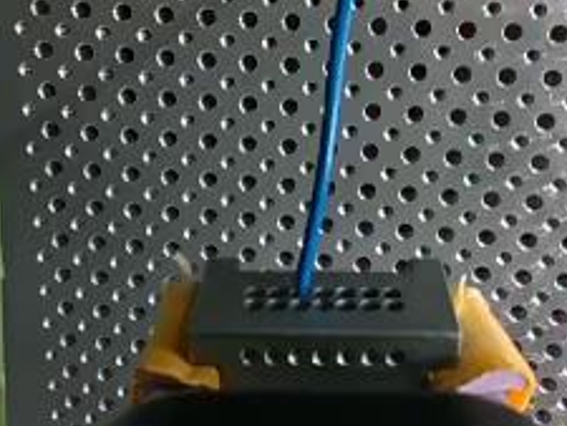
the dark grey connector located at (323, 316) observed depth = 11.7 centimeters.
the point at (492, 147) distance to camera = 35.5 centimeters.
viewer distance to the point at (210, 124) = 37.2 centimeters.
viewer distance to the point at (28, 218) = 40.5 centimeters.
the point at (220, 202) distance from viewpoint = 38.6 centimeters.
